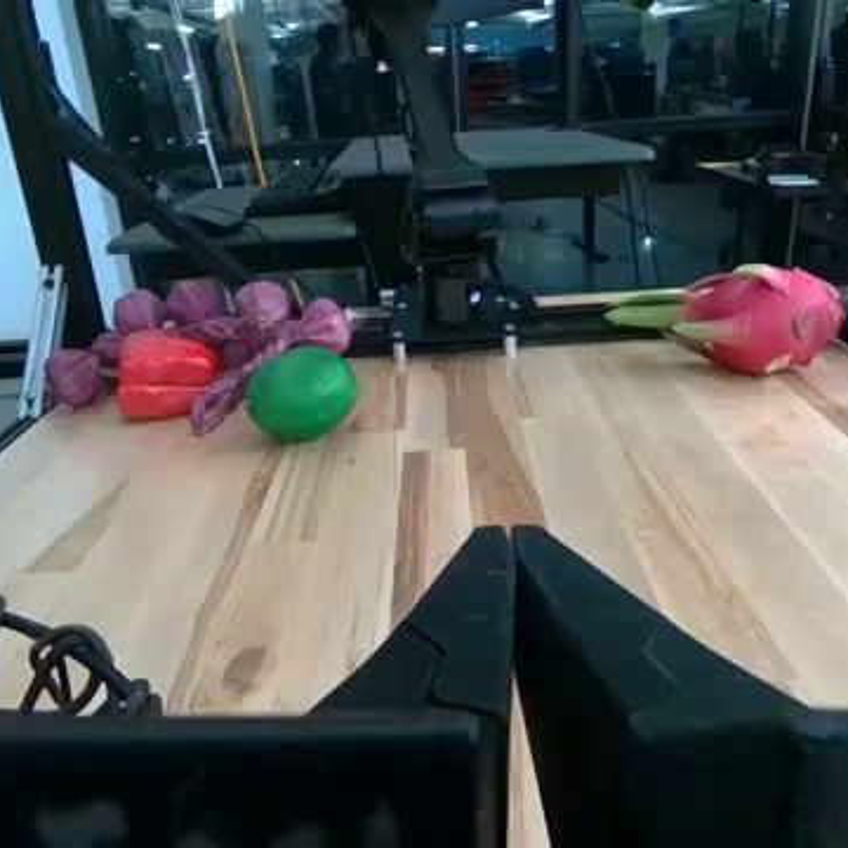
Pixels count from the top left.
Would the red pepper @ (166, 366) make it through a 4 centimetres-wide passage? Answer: no
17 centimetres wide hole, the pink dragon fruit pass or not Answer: yes
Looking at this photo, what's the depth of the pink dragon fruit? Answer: 60.7 centimetres
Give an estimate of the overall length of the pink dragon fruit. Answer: 20.1 centimetres
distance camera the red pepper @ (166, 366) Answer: 61.4 centimetres
